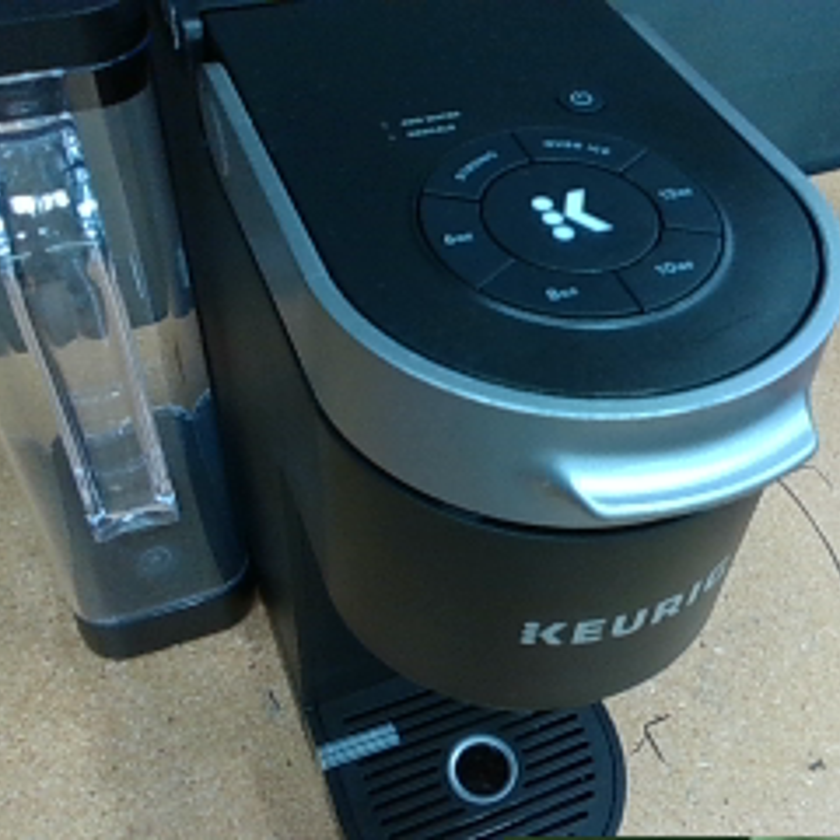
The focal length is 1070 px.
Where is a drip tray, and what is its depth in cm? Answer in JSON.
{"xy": [421, 764], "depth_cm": 43.5}
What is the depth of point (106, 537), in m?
0.359
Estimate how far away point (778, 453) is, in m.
0.207
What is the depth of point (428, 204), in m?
0.230
